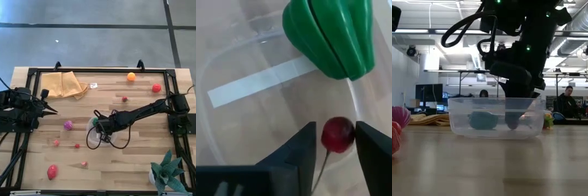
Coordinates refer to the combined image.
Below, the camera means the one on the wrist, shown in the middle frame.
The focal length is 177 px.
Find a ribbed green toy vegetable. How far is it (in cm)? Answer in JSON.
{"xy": [331, 35], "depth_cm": 8.0}
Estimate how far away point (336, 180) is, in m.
0.12
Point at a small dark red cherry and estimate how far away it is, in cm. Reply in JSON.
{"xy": [338, 134], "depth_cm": 10.0}
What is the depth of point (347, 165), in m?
0.12
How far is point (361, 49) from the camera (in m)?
0.09
